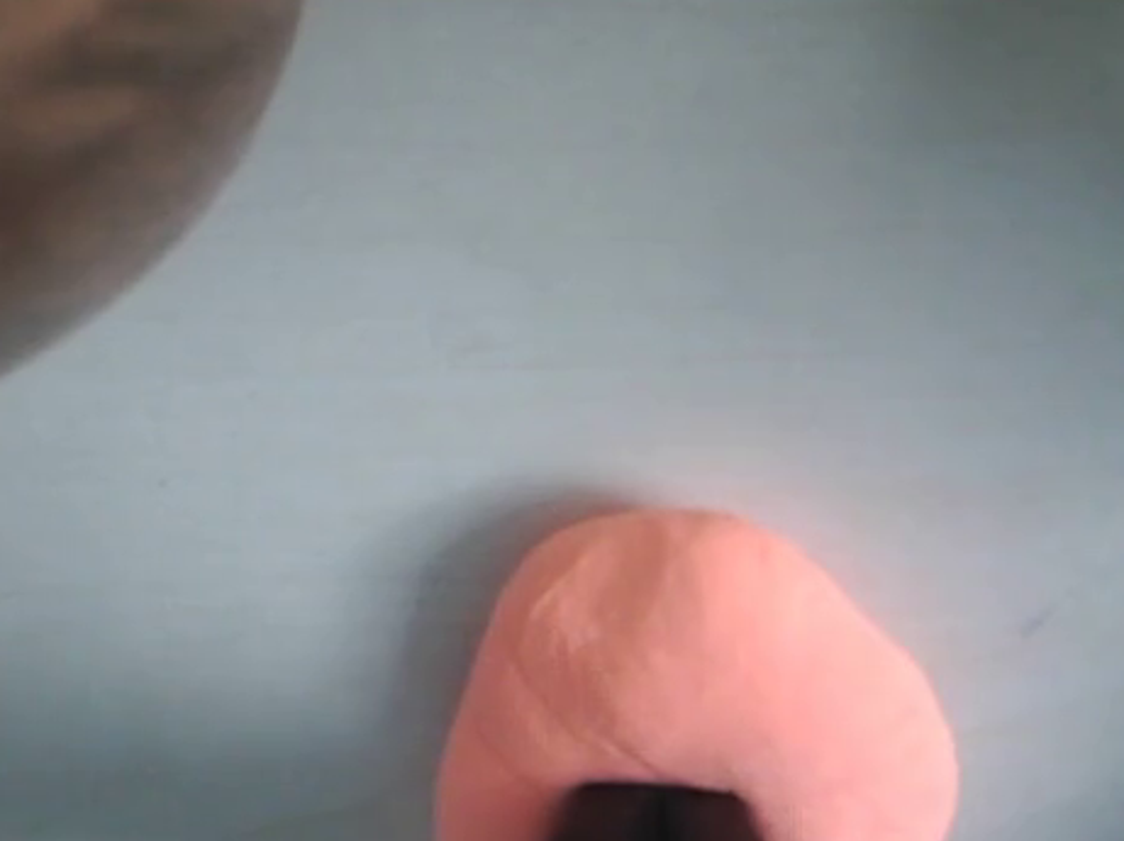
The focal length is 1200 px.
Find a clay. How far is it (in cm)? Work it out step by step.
Pixel: (664, 647)
Endpoints: (455, 725), (948, 731)
Size in the image = √((948 − 455)² + (731 − 725)²) = 493 px
True size ≈ 4.9 cm
Depth = focal length × true size ÷ size in the image = 1200 × 4.9 ÷ 493 = 11.9 cm
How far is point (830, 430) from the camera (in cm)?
11.4
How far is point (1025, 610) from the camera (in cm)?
12.1
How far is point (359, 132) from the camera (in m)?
0.105
